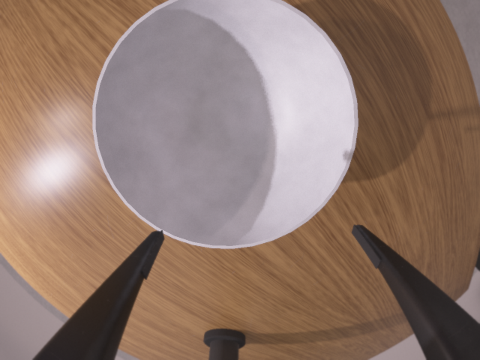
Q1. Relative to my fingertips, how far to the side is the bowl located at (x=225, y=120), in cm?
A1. My estimate is 2cm left.

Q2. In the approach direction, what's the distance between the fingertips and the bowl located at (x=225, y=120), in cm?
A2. 12cm.

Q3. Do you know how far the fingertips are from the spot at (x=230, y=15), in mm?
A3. approx 145mm

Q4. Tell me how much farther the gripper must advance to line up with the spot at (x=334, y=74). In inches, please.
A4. Estimated 2in.

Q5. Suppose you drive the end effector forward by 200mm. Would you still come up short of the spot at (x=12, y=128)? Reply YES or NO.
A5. NO.

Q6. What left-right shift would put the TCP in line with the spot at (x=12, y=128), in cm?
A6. It's 37cm left.

